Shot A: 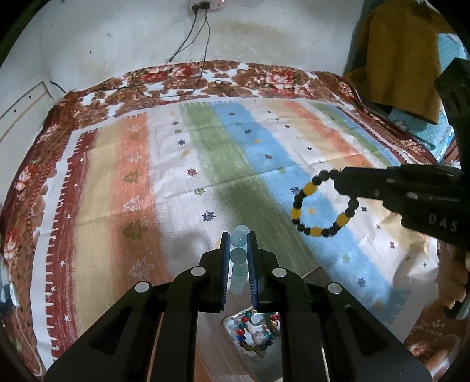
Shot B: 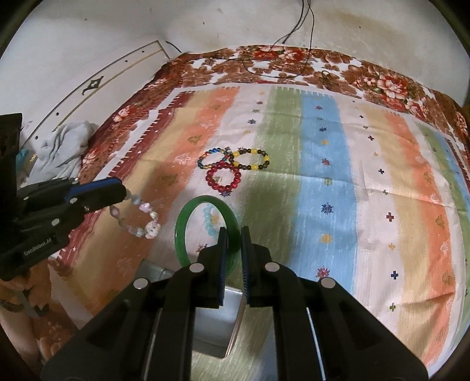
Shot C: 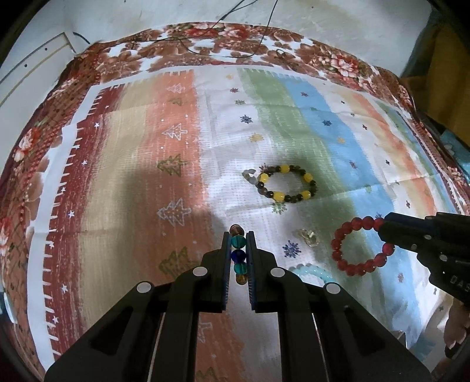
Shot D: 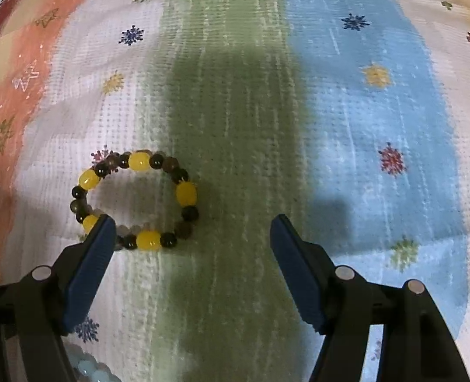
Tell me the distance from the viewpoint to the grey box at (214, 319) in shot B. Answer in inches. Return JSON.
{"answer_in": 8.2}
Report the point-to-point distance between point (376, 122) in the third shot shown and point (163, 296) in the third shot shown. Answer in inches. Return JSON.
{"answer_in": 26.1}
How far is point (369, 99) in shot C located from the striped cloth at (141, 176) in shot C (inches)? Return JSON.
{"answer_in": 33.5}
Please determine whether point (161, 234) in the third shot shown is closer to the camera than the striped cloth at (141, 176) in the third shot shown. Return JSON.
{"answer": true}
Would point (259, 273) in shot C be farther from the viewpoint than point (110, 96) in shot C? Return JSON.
{"answer": false}
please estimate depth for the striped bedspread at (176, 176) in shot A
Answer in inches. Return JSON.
{"answer_in": 14.1}
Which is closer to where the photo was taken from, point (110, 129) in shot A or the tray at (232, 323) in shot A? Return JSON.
{"answer": "tray at (232, 323) in shot A"}
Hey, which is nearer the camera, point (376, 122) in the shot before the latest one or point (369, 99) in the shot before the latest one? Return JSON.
{"answer": "point (376, 122) in the shot before the latest one"}
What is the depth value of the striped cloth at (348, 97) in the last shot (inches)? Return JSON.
{"answer_in": 6.2}
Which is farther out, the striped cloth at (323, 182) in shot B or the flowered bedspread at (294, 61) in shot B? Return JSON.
{"answer": "flowered bedspread"}
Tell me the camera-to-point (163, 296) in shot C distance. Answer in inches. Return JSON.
{"answer_in": 2.6}
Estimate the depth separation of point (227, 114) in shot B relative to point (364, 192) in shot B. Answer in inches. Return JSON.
{"answer_in": 8.1}
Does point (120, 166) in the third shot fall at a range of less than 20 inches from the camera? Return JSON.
{"answer": true}
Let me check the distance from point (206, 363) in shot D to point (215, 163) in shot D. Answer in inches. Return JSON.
{"answer_in": 4.7}
